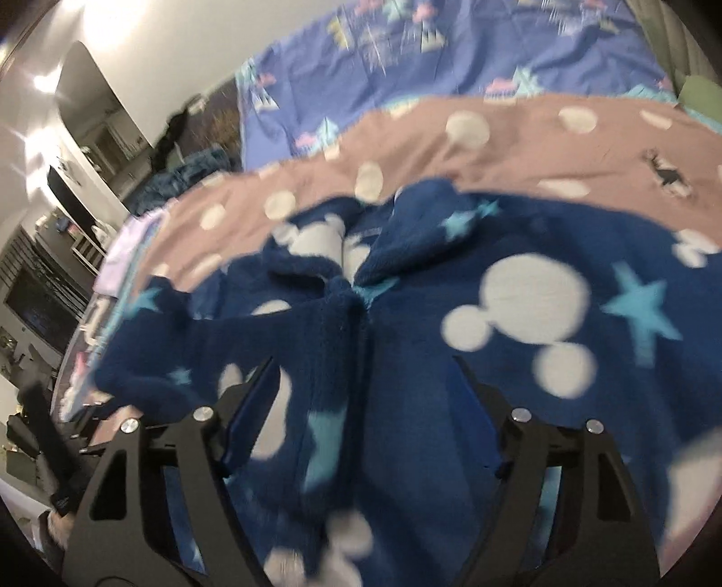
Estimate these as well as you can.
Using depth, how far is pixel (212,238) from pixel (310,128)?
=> 19 in
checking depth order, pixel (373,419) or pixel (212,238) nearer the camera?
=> pixel (373,419)
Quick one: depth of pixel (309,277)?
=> 9 in
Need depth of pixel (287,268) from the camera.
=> 9 in
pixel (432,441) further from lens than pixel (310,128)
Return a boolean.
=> false
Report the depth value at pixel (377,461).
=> 5 in
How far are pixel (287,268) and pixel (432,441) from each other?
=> 7 in
